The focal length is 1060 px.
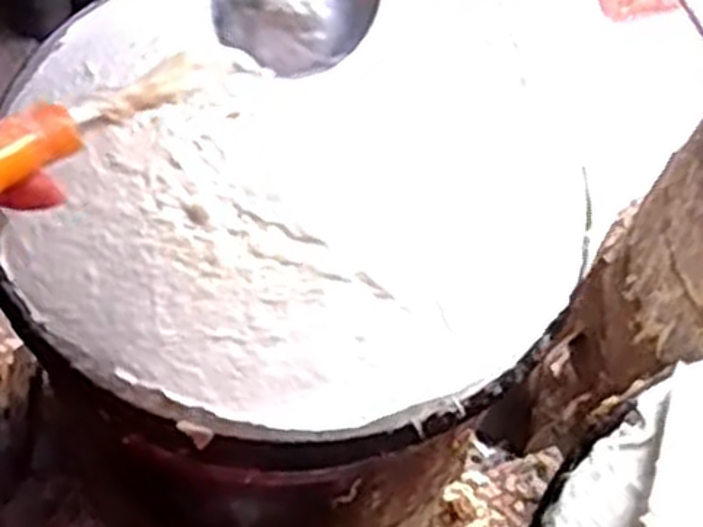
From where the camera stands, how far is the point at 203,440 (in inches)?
22.62

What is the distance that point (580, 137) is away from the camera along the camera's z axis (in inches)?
95.33

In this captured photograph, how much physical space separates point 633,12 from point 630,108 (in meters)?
0.211

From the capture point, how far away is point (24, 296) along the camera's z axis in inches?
23.70

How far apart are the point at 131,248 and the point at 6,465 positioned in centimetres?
35.7

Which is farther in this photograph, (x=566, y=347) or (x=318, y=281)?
(x=566, y=347)

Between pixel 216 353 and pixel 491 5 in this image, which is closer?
pixel 216 353

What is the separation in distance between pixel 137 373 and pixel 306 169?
171mm

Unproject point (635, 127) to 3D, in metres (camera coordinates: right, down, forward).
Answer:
(0.632, -0.304, 2.398)

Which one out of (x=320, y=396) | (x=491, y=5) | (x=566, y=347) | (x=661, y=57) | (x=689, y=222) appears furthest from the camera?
(x=661, y=57)

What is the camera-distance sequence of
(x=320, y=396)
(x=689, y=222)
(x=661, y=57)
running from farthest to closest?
(x=661, y=57), (x=689, y=222), (x=320, y=396)

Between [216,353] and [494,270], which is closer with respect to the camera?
[216,353]

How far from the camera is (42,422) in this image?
2.850ft

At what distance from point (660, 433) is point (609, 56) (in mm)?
1907

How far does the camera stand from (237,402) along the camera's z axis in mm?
583

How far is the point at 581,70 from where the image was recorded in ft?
7.813

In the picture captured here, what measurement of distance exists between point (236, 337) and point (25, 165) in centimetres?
21.7

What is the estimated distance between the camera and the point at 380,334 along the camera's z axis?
0.611 meters

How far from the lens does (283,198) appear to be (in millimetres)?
642

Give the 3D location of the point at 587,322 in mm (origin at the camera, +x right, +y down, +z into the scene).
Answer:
(259, 65, 1183)

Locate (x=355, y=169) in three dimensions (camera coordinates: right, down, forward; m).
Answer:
(0.003, -0.060, 0.678)

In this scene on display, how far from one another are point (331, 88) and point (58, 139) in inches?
12.47

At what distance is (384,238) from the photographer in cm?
65.6
